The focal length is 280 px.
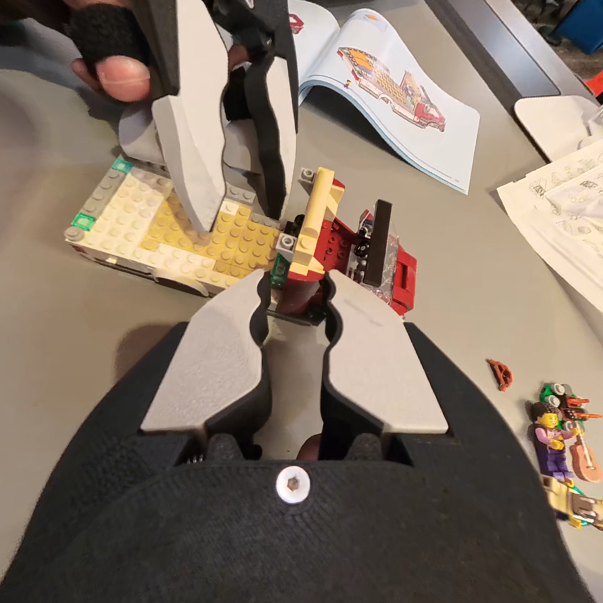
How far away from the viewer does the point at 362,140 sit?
9.73 inches

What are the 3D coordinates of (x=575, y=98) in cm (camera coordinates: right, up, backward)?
(36.2, 27.1, -36.1)

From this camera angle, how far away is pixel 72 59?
0.201m

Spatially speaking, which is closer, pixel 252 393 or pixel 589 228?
pixel 252 393

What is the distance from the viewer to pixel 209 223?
0.446ft

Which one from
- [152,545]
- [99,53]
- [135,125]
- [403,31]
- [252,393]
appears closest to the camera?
[152,545]

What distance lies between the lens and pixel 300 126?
0.235m

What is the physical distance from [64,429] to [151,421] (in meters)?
0.108

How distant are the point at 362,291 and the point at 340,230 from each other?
66 mm

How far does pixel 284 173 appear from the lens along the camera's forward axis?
0.569 feet

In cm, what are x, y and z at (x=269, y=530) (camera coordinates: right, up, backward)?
(-0.5, -3.6, -4.6)

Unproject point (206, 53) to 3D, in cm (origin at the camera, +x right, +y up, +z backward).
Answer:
(-4.0, 10.5, -11.3)

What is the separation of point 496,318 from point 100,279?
0.272 metres

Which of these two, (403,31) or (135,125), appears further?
(403,31)

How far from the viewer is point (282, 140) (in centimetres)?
16.6

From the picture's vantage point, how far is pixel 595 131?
33.5cm

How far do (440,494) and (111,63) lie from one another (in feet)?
0.570

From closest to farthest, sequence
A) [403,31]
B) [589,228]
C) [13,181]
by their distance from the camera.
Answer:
[13,181] < [589,228] < [403,31]

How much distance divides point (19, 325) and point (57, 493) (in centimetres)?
13.4

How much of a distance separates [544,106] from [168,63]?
446mm

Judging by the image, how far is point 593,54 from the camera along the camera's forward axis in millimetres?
2592

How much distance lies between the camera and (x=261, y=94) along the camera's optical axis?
15.2 centimetres
